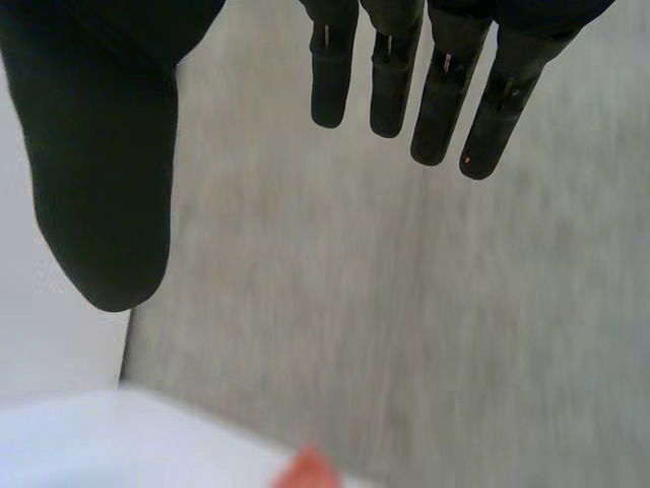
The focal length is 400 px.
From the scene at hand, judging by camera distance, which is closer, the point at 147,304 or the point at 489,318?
the point at 489,318

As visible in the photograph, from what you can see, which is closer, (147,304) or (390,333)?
(390,333)

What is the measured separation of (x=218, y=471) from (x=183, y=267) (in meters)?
0.391

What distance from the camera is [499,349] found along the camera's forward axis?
1.711ft

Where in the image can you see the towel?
[310,471]

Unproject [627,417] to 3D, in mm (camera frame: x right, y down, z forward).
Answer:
(347, 201, 451)

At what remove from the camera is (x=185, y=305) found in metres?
0.799

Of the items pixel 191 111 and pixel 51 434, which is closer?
pixel 51 434

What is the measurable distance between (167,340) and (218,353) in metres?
0.141

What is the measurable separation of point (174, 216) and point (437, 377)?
0.603m

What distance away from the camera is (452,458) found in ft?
1.748

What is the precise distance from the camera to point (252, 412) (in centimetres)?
69.3

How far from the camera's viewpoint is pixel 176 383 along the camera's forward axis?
787 millimetres

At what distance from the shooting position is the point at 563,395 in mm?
481

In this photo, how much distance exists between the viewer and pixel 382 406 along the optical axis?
23.08 inches

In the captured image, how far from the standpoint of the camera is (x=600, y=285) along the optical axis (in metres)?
0.477

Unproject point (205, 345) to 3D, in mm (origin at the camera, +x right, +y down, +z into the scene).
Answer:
(-220, 199, 761)

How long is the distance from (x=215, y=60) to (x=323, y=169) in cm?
37.4
